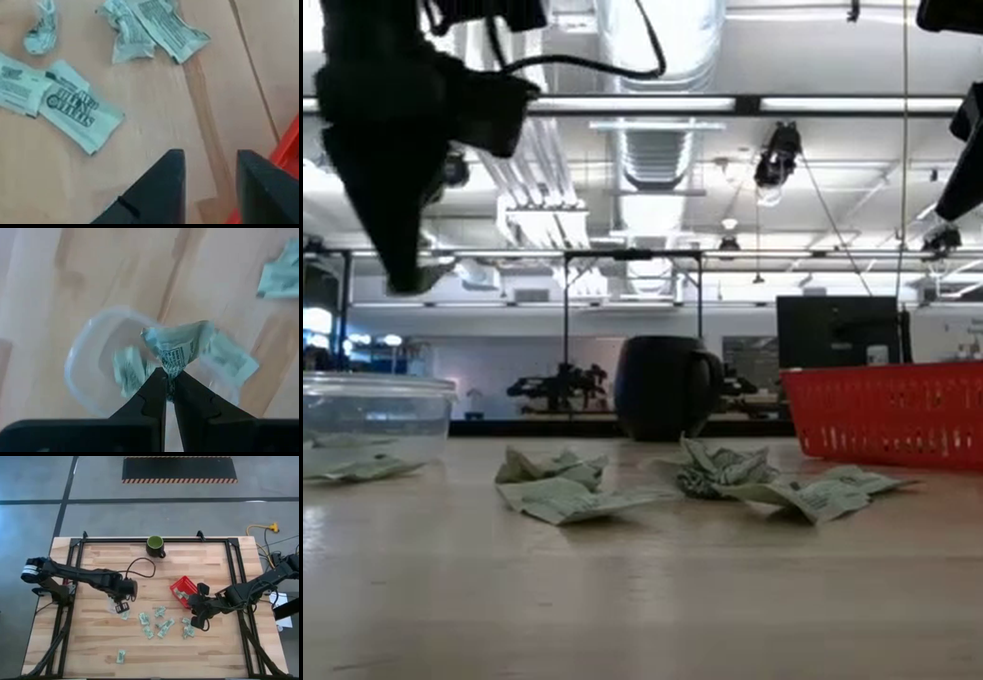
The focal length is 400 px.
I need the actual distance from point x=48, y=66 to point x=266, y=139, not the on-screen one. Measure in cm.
The distance is about 14.4 centimeters.
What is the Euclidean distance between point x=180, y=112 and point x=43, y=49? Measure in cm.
Looks like 9.4 centimeters.
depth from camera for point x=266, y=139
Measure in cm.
Somewhere near 24.1 centimeters.
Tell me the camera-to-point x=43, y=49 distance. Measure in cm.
I'd say 25.5 centimeters.
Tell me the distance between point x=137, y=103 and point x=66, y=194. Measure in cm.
About 6.8 centimeters.
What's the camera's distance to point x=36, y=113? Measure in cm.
Approximately 24.8 centimeters.
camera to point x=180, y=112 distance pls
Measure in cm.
The camera is 24.8 centimeters from point x=180, y=112.
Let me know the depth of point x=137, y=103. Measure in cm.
It's about 25.1 centimeters away.
